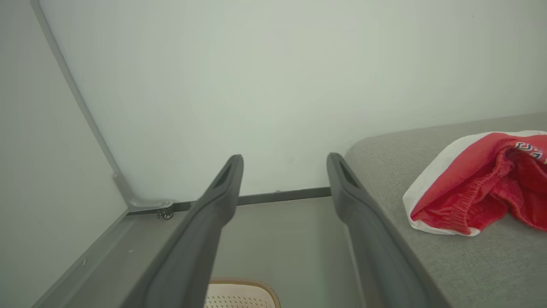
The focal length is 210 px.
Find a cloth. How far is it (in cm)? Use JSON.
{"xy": [483, 180], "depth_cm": 21.7}
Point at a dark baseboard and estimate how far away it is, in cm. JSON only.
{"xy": [312, 193], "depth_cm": 92.0}
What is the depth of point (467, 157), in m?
0.23
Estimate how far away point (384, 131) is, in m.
0.77
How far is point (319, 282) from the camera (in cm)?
60.8
